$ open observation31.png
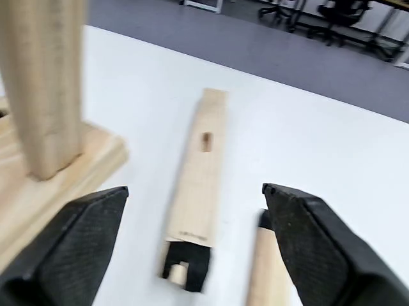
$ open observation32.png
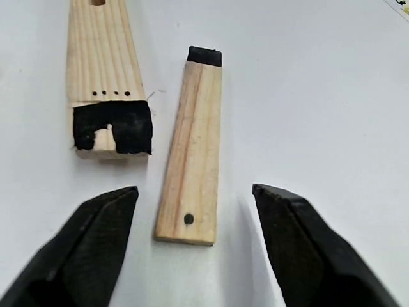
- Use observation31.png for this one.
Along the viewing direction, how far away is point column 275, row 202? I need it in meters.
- Roughly 0.088 m
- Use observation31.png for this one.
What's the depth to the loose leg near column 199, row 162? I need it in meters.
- Roughly 0.184 m
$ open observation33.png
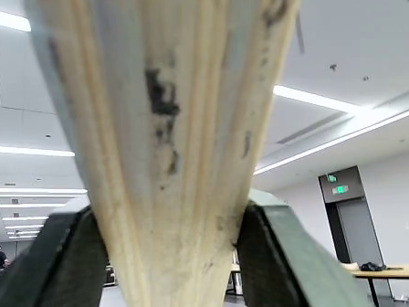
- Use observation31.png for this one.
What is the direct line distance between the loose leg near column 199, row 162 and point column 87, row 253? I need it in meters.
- Roughly 0.130 m
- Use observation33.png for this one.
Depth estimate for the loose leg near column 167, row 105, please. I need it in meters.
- Roughly 0.054 m
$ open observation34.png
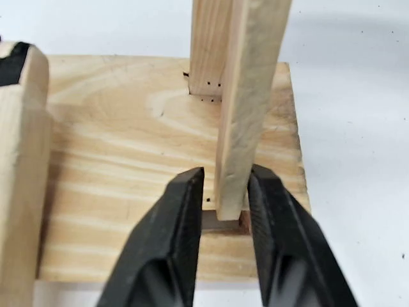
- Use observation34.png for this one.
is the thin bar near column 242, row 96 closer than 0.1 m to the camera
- Yes
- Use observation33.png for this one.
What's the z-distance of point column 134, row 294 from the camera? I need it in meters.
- Roughly 0.087 m
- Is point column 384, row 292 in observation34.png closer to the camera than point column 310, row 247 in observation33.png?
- No
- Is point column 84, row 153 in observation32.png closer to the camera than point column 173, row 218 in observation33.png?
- No
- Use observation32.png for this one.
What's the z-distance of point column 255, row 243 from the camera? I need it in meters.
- Roughly 0.102 m
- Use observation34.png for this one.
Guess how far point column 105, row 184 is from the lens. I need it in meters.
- Roughly 0.109 m
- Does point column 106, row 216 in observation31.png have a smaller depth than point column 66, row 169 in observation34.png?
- Yes
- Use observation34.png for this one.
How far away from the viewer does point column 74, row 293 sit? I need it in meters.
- Roughly 0.107 m
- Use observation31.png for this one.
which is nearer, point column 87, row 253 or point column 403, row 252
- Point column 87, row 253
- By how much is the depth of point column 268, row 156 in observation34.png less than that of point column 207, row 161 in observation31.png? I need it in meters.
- 0.065 m
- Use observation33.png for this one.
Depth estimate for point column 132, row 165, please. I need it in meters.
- Roughly 0.061 m
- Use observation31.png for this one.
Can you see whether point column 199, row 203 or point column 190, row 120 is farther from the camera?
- Point column 190, row 120
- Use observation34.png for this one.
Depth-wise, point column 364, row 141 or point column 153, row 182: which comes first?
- Point column 153, row 182
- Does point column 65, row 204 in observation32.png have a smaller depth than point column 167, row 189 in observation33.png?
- No
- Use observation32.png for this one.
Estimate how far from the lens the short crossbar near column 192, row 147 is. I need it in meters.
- Roughly 0.109 m
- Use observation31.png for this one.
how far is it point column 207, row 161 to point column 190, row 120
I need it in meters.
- Roughly 0.076 m
